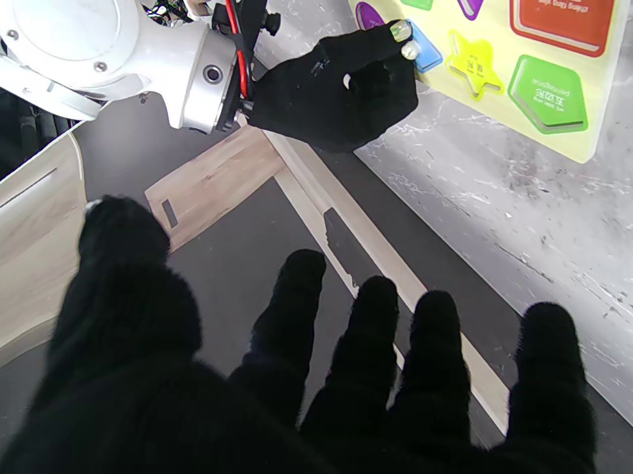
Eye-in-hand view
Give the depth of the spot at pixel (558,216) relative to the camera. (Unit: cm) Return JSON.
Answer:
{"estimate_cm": 26.8}
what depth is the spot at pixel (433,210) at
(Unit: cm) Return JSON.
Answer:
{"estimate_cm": 50.8}
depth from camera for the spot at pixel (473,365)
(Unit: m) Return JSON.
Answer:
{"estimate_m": 0.491}
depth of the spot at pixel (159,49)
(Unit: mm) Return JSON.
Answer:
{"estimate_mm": 224}
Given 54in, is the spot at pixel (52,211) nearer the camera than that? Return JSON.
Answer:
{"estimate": true}
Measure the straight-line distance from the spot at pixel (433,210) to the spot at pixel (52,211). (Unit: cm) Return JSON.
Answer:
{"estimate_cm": 85.6}
